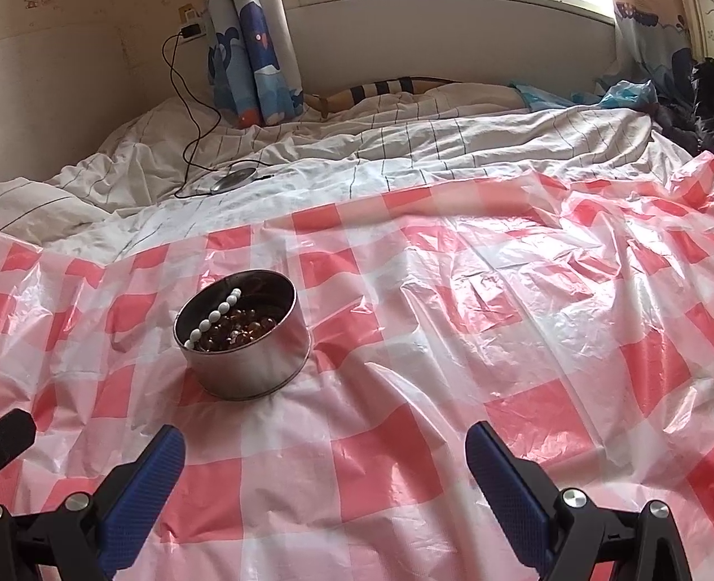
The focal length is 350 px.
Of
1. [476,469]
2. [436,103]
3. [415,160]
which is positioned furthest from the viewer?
[436,103]

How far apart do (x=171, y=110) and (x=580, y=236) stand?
0.961 m

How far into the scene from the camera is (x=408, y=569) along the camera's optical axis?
0.117 metres

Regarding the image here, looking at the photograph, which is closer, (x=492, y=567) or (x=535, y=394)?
(x=492, y=567)

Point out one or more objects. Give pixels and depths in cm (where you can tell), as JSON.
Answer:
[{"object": "white bead string", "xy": [214, 317]}, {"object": "checked sheet", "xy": [493, 348], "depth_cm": 22.5}, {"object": "round metal tin", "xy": [262, 371], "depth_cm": 22.6}]

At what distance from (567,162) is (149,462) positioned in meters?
0.680

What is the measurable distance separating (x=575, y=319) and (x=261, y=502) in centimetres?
24.9

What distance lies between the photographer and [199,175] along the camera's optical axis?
0.735m

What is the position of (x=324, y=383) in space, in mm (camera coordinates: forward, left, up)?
(227, 21, -62)

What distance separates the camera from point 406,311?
256 millimetres

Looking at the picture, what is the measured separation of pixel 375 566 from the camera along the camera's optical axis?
123 mm

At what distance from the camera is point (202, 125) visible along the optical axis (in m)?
0.788

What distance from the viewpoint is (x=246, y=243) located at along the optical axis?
1.336 ft

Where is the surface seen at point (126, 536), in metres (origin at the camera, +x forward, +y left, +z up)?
(0.054, 0.055, -0.058)

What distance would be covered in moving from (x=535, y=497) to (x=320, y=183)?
0.571 metres

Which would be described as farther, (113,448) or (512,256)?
(512,256)

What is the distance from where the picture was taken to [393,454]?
0.573 ft

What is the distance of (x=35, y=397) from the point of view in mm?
242
